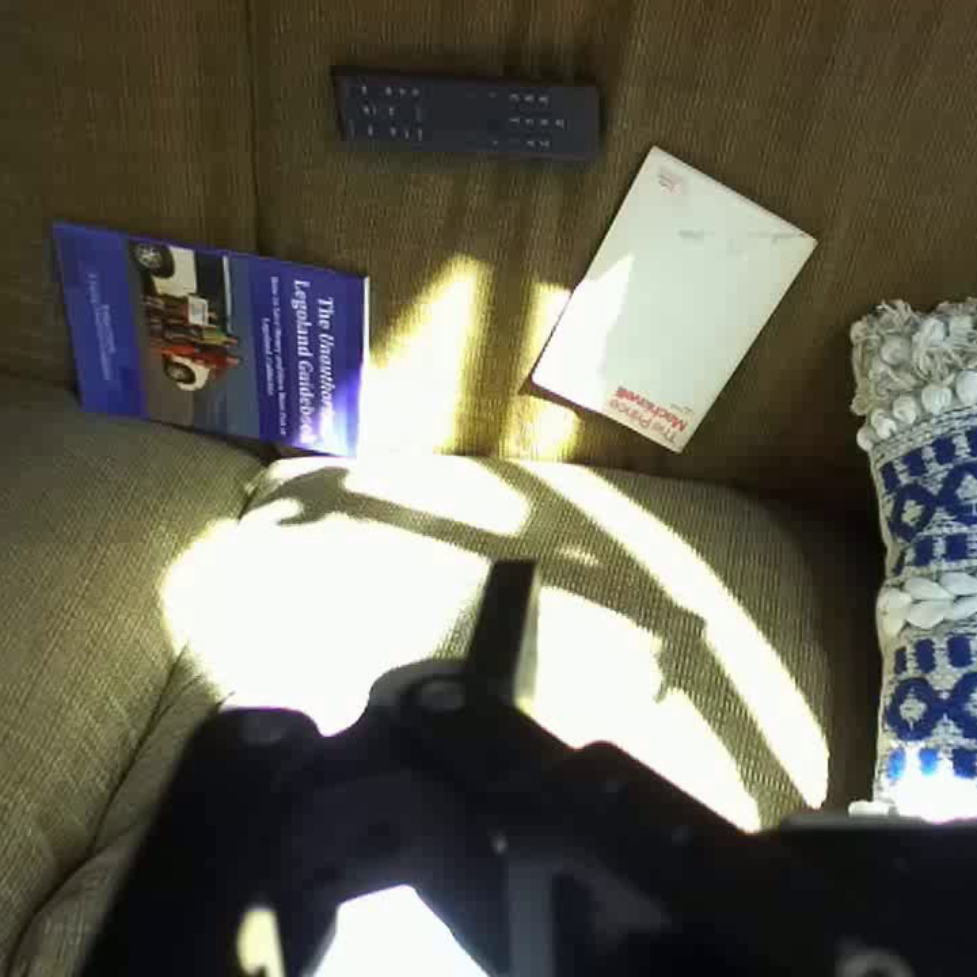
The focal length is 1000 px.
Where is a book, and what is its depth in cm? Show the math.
Location: (217, 334)
Opposite edges: (66, 313), (364, 367)
Apparent span = √((364 - 66)² + (367 - 313)²) = 303 px
Real span ≈ 23.0 cm
Distance = focal length · real span / apparent span = 1000 · 23.0 / 303 = 75.9 cm
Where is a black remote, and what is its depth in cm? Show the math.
Location: (405, 110)
Opposite edges: (337, 105), (598, 124)
Apparent span = √((598 - 337)² + (124 - 105)²) = 262 px
Real span ≈ 17.0 cm
Distance = focal length · real span / apparent span = 1000 · 17.0 / 262 = 64.9 cm
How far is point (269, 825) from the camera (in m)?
0.093
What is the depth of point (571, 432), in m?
0.758
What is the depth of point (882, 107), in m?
0.607
